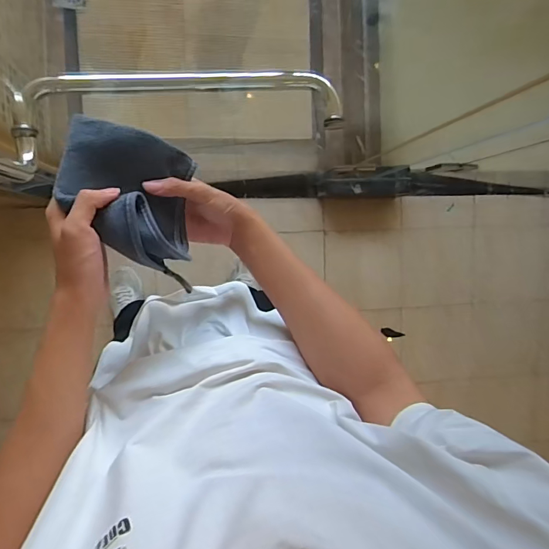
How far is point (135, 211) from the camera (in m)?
0.372
